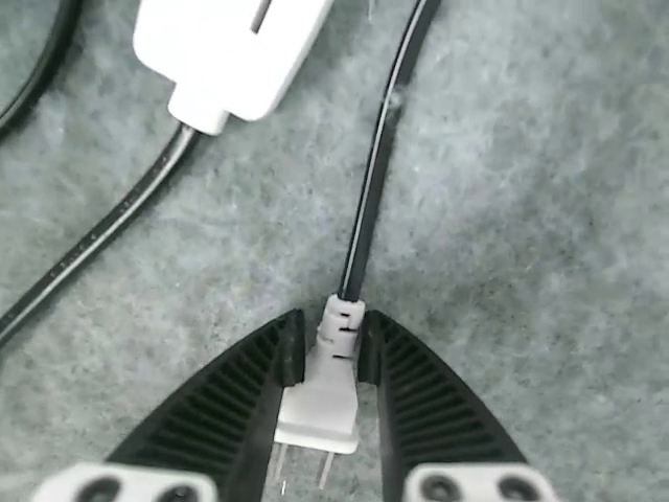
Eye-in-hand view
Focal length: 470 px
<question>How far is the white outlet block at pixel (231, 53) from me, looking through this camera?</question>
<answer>9.5 centimetres</answer>
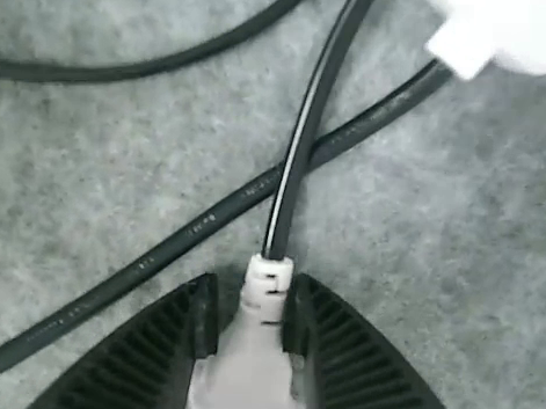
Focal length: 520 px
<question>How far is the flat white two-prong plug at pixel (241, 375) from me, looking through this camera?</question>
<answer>12.3 centimetres</answer>
